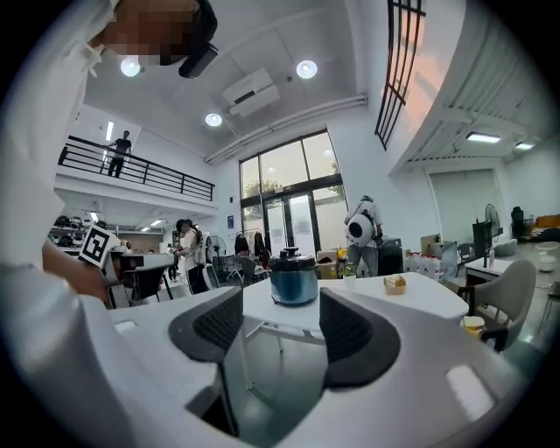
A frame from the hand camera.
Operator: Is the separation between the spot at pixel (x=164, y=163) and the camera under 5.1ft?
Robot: Nope.
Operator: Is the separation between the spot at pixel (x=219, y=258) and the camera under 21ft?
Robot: Yep.
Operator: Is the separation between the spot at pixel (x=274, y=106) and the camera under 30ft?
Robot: Yep.
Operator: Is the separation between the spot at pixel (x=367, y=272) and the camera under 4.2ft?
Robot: Nope.
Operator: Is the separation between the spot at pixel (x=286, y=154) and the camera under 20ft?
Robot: Yep.
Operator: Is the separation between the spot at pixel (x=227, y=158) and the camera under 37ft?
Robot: Yep.
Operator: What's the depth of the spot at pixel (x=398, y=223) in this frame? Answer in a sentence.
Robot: I'd say 8.4ft.
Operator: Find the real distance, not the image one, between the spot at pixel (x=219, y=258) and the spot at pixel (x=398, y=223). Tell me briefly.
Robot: Roughly 17.3ft in a straight line.
